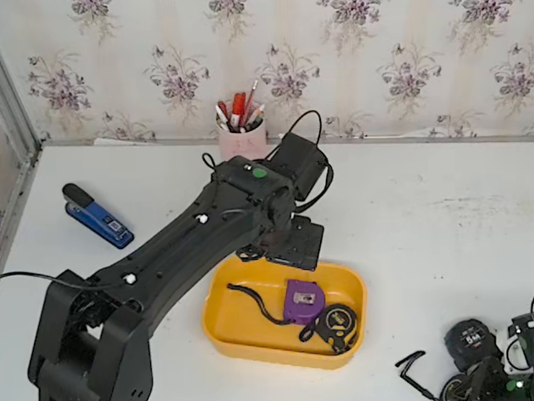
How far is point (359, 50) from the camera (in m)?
1.121
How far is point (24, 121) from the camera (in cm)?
119.9
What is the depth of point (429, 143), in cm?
126.5
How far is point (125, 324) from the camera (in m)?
0.482
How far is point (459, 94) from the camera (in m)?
1.201
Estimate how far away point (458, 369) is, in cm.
91.6
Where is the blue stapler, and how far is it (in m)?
(84, 210), 1.080 m
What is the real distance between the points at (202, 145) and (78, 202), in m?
0.292
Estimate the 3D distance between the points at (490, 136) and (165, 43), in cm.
68.3
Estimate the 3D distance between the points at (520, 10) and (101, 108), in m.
0.804
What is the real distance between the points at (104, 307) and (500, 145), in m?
0.960
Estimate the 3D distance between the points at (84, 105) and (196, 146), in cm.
23.4
